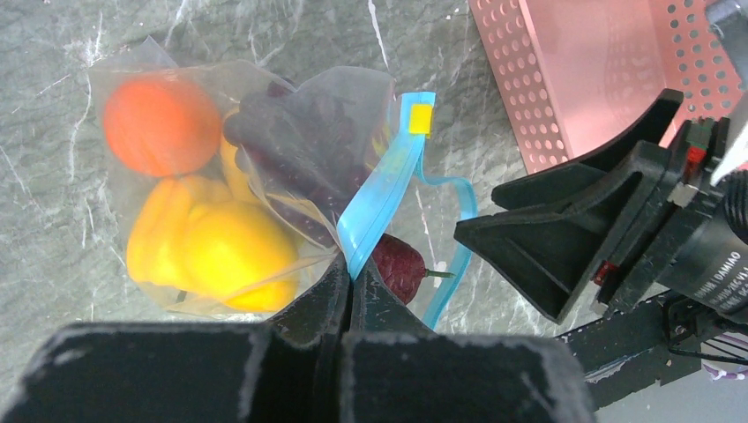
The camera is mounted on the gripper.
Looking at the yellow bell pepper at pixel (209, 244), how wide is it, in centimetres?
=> About 6.7 centimetres.
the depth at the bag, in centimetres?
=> About 29.4 centimetres.
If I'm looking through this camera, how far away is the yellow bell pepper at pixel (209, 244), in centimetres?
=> About 23.7 centimetres.
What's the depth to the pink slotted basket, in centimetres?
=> About 38.6 centimetres.
